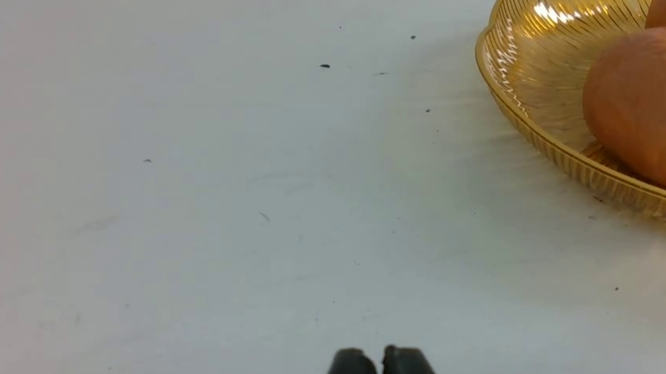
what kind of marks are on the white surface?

small dark specks and scuffs

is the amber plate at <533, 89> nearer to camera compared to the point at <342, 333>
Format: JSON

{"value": false}

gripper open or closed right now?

closed, or nearly so

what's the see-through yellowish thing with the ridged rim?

a shallow bowl or dish

